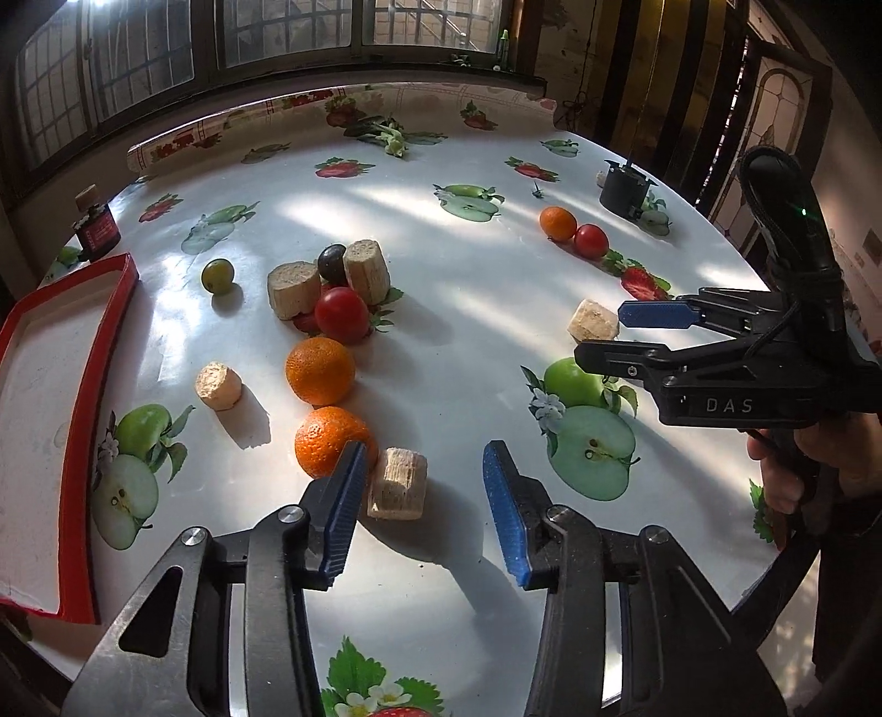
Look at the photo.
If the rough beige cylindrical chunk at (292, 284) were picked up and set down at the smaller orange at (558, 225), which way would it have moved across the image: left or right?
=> right
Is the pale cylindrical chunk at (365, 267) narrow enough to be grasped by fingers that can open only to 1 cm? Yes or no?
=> no
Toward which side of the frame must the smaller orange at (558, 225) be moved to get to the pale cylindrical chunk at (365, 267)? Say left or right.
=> left
